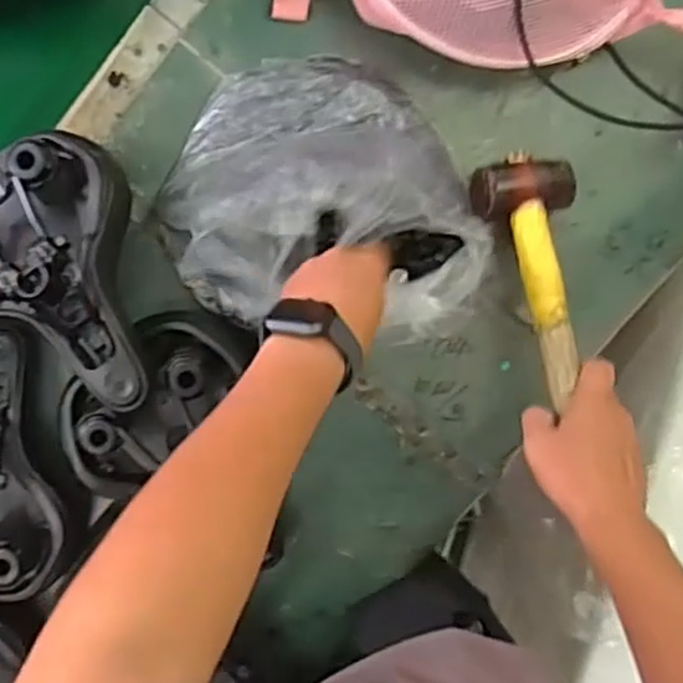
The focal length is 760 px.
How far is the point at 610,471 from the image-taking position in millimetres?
602

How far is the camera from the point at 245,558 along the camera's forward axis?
1.427 ft

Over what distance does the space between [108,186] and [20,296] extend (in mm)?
115

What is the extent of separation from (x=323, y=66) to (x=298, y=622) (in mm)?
528

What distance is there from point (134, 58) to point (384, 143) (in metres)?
0.240

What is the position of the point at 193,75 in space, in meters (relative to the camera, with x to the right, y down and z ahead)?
(-0.139, -0.248, 0.696)

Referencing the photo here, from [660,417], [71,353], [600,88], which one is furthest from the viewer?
[660,417]

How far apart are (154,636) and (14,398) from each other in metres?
0.379

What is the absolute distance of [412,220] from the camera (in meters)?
0.678

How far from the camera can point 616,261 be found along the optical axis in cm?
75.5

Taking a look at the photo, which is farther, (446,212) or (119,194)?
(446,212)

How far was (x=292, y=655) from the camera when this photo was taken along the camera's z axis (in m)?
0.734

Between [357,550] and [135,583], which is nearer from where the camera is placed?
[135,583]

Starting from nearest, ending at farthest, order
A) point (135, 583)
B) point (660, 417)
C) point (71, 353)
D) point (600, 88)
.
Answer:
point (135, 583)
point (71, 353)
point (600, 88)
point (660, 417)

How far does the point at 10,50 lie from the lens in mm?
705

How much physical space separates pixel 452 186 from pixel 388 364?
0.174 metres

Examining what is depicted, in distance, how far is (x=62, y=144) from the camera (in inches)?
24.34

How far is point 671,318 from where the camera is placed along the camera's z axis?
989mm

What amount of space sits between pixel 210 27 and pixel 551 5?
29.7 centimetres

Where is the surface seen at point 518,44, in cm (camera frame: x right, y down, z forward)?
(13.9, -23.9, 63.2)

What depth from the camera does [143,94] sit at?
686 mm

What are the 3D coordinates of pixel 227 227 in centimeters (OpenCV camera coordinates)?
(-9.3, -9.2, 60.8)

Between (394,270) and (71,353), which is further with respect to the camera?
(394,270)
